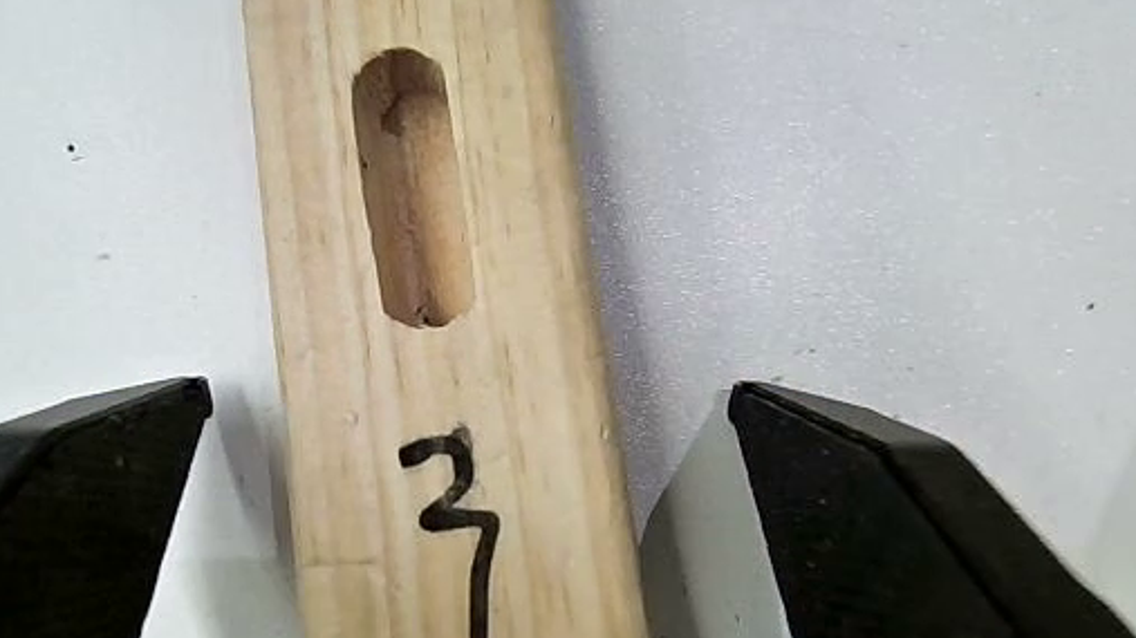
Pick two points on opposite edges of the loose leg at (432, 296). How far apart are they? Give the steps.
Real size ≈ 3.9 cm
Opposite edges: (274, 314), (588, 280)
Size in the image = √((588 - 274)² + (314 - 280)²) = 316 px
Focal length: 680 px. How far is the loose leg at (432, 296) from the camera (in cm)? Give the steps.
Depth = focal length × real size / size in the image = 680 × 3.9 / 316 = 8.4 cm
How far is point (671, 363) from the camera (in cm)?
10.5
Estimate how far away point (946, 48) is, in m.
0.11
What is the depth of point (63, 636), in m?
0.07
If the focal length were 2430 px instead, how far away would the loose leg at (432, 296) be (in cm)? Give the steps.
Depth = focal length × real size / size in the image = 2430 × 3.9 / 316 = 30.0 cm
